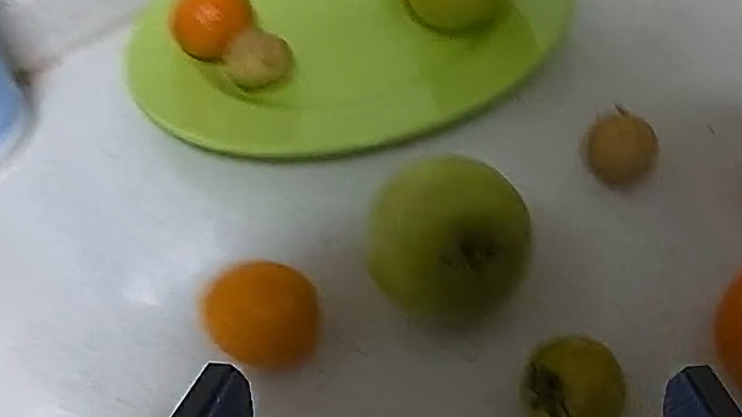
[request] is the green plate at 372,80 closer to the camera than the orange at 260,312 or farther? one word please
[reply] Farther
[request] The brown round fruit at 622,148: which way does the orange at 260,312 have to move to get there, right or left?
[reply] Right
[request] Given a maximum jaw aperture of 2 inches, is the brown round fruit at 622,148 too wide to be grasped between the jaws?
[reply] No
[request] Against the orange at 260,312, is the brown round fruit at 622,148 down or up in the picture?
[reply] Up
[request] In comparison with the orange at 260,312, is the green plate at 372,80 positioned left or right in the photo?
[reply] Right
